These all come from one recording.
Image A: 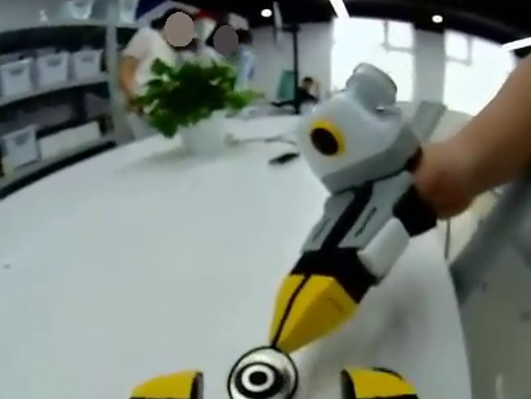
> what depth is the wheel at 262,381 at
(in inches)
about 5.8 in
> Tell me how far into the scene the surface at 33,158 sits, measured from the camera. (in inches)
about 67.4 in
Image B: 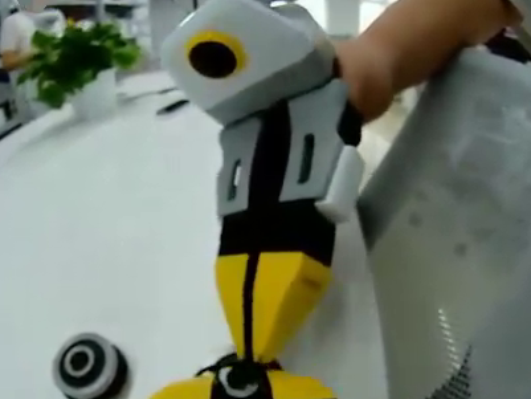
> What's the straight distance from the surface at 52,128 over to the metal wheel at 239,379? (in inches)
about 35.2 in
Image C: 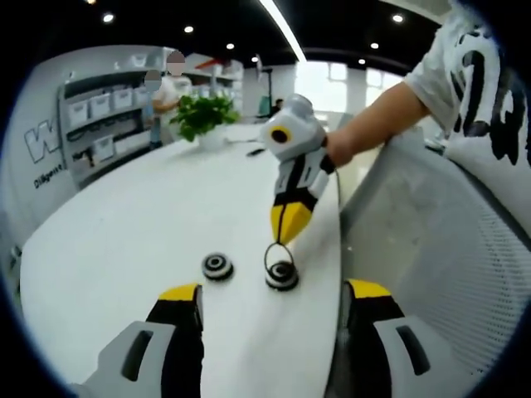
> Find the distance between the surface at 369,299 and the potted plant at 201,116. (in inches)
about 34.6 in
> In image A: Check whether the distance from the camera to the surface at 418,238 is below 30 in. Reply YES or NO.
YES
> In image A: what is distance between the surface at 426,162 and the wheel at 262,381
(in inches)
about 7.6 in
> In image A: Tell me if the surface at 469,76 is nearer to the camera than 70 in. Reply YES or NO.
NO
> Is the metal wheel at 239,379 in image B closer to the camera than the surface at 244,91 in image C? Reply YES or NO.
YES
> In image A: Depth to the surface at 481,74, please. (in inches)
about 140.2 in
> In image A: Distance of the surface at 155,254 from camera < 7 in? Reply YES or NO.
NO
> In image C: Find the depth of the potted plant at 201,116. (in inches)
about 28.1 in
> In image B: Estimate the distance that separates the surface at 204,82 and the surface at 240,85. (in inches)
about 0.7 in
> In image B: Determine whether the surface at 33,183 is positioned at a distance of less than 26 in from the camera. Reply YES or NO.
YES
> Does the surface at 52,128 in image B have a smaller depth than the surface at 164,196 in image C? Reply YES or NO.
NO
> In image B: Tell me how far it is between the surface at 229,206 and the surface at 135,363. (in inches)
about 4.1 in
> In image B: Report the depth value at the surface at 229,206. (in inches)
about 5.6 in
